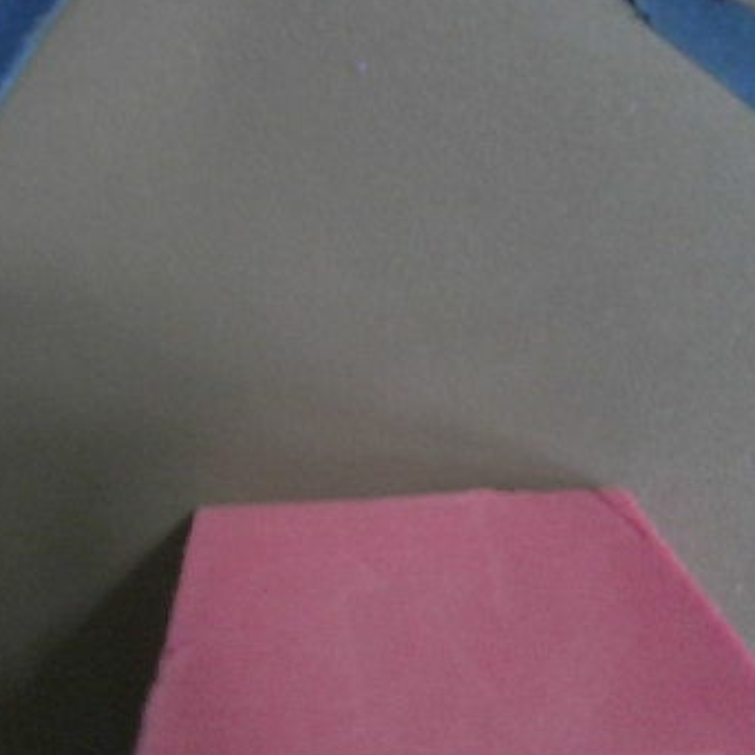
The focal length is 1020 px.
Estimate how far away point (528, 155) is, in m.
0.14
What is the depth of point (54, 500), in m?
0.15
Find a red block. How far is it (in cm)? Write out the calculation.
Position in the image: (480, 650)
Edges: (164, 645), (745, 645)
Size in the image = 745 − 164 = 581 px
Real size ≈ 6.2 cm
Depth = focal length × real size ÷ size in the image = 1020 × 6.2 ÷ 581 = 10.9 cm
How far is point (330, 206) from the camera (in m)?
0.14
